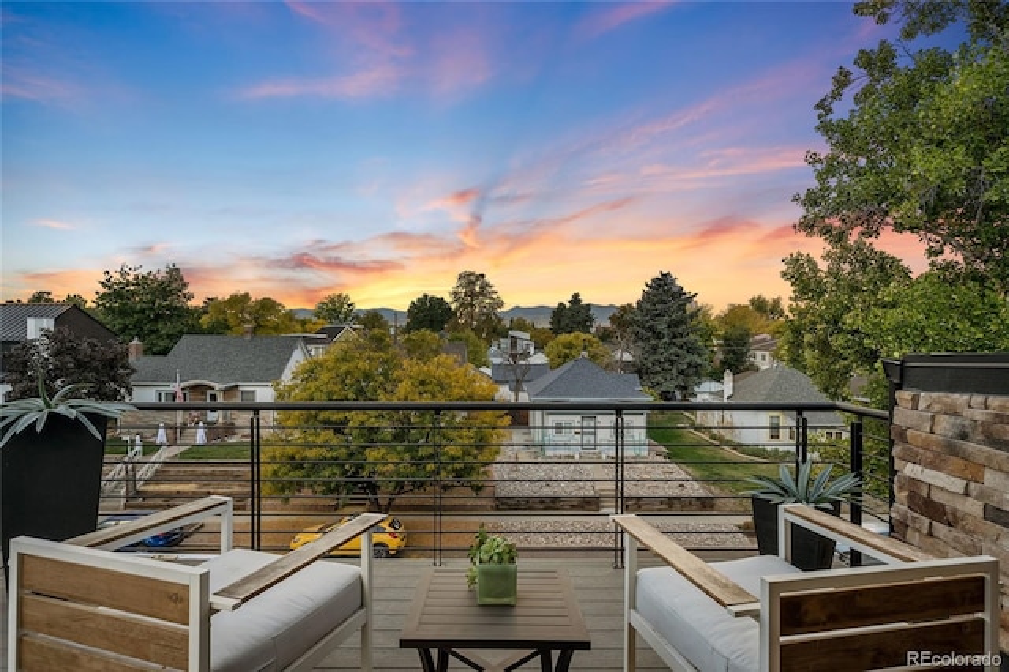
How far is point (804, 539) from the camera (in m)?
2.361
